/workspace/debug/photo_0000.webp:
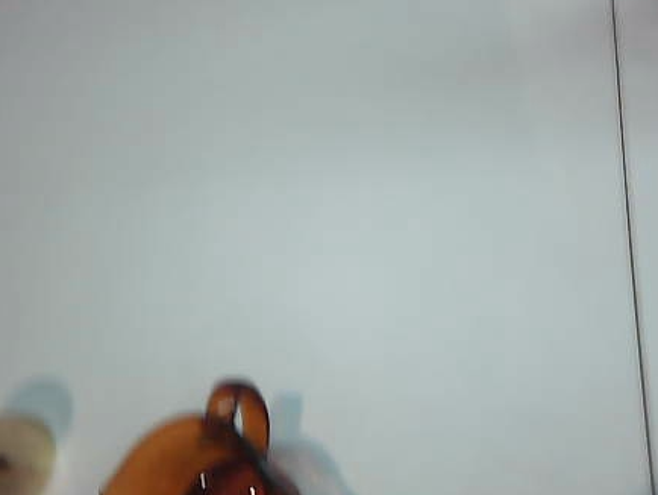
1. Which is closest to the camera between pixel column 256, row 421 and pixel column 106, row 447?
Pixel column 256, row 421 is closer.
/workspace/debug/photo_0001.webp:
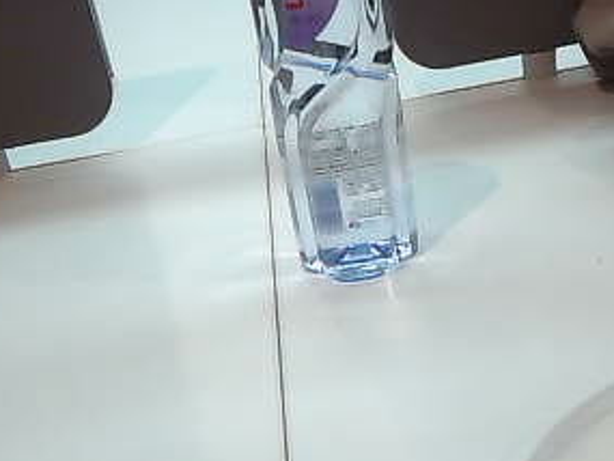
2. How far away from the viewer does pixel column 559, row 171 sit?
0.560 m or so.
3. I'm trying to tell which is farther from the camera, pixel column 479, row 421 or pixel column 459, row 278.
It's pixel column 459, row 278.
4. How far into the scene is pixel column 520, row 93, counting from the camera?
The depth is 0.686 m.
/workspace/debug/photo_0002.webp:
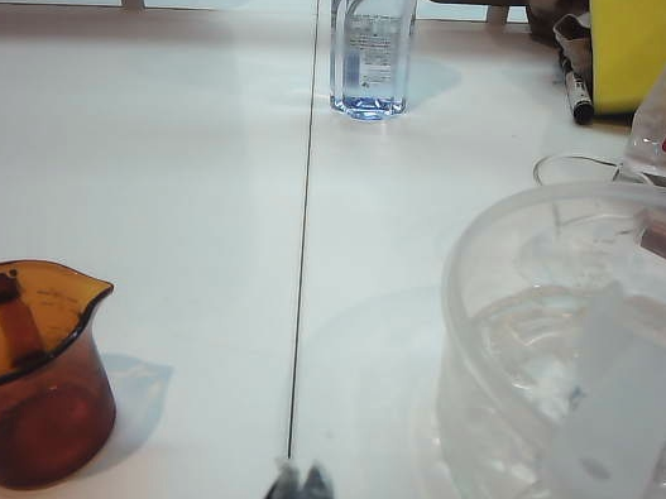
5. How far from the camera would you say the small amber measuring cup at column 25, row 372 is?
Somewhere near 0.174 m.
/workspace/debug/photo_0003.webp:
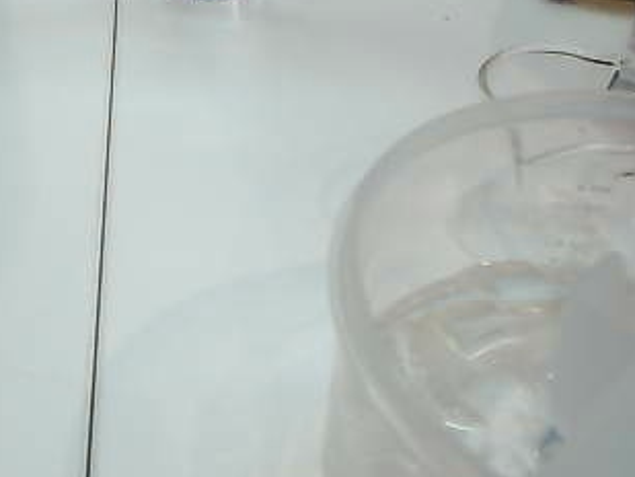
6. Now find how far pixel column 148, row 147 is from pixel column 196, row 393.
Best guess: 0.120 m.
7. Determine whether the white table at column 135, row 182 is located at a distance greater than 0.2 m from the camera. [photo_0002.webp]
Yes
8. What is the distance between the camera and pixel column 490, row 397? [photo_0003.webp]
Its depth is about 0.244 m.
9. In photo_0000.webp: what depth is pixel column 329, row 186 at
Around 0.361 m.
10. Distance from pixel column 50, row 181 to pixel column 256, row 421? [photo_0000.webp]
approx 0.241 m
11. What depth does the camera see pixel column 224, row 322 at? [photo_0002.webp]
0.276 m, roughly.
